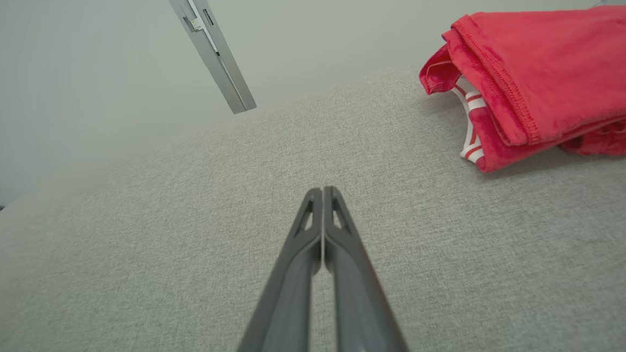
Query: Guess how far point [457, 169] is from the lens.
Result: Approximately 0.21 m.
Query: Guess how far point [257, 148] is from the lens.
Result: Approximately 0.31 m.
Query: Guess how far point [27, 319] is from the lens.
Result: Approximately 0.23 m.
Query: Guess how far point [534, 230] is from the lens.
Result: Approximately 0.16 m.
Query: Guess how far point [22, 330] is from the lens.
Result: Approximately 0.22 m.
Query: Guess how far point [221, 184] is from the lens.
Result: Approximately 0.28 m.
